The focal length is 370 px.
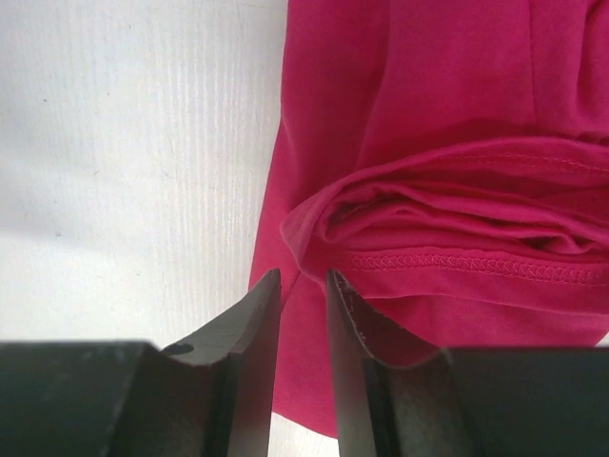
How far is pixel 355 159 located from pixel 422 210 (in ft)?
0.117

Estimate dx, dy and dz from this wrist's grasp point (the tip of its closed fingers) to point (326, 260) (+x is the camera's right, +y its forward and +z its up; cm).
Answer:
(1.1, 1.4, 0.6)

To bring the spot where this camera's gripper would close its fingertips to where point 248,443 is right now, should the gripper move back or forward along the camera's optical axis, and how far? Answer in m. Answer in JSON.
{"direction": "back", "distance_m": 0.073}

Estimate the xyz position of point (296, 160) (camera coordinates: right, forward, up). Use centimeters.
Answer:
(-0.4, 16.9, 3.3)

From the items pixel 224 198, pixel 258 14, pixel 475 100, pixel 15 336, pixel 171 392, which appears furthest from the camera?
pixel 15 336

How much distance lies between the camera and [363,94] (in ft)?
0.483

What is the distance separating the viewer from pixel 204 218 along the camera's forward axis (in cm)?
20.7

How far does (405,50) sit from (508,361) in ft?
0.402

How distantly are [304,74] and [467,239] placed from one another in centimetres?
9.4

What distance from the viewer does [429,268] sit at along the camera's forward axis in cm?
15.7

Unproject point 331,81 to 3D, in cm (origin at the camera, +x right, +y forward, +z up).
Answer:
(1.0, 14.7, 6.1)

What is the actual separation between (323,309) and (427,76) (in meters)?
0.118

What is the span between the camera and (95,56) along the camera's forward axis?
178mm

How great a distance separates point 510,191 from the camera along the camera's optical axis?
0.472ft

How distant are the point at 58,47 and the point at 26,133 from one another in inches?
2.22

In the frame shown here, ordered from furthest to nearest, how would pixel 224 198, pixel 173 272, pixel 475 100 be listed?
pixel 173 272 → pixel 224 198 → pixel 475 100

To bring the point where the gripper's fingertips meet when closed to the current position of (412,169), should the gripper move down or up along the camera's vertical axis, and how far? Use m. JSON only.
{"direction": "up", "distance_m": 0.042}

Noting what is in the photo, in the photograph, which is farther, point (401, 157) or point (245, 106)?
point (245, 106)

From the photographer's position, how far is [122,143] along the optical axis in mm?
196

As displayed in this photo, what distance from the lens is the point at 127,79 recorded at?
0.180m

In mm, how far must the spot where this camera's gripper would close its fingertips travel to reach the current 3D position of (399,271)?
43

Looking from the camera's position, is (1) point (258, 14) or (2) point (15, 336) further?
(2) point (15, 336)

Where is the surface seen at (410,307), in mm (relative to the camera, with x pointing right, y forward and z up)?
(48, 170, -34)

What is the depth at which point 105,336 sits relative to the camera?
0.268m

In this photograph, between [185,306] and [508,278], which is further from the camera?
[185,306]

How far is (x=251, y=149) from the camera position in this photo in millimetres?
183

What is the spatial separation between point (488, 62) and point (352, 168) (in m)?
0.063
